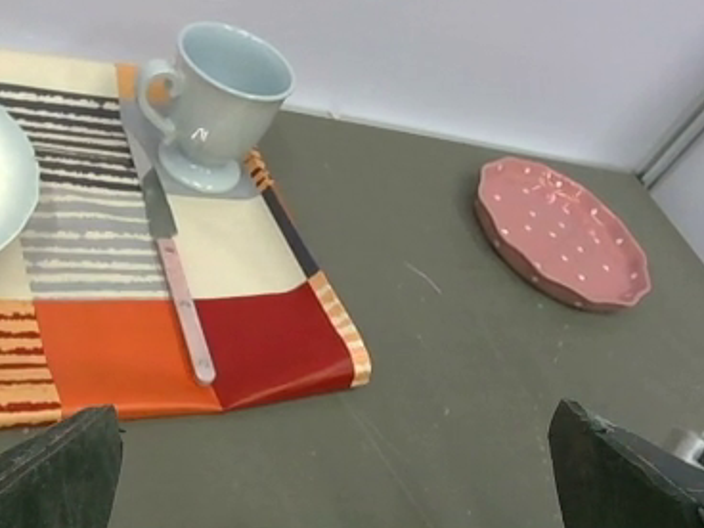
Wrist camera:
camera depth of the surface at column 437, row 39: 0.746 m
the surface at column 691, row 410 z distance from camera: 0.658 m
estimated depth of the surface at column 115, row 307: 0.448 m
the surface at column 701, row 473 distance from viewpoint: 0.107 m
